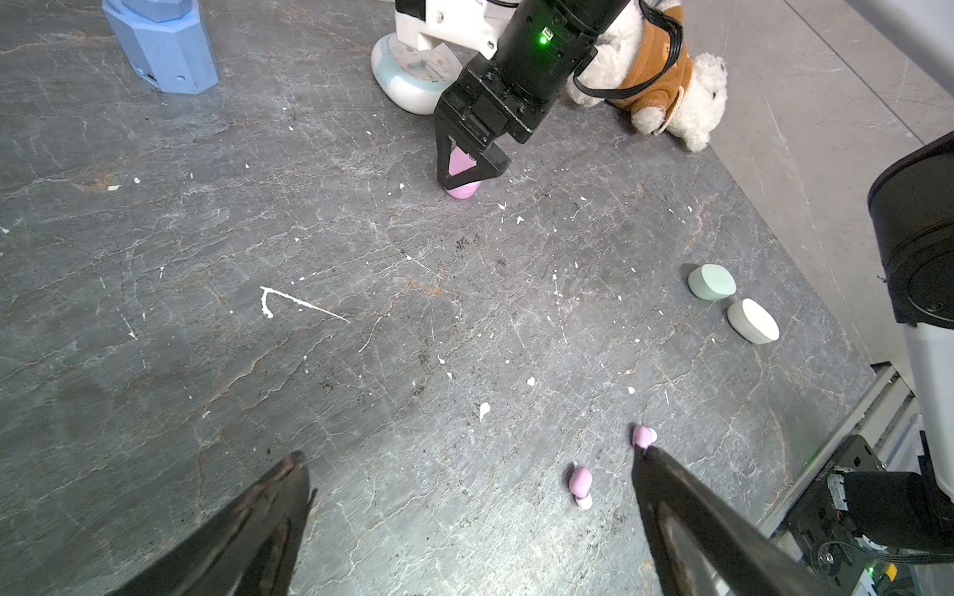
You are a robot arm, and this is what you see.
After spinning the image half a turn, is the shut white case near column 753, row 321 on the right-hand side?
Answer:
No.
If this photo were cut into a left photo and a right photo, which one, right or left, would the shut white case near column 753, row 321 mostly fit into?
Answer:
Right.
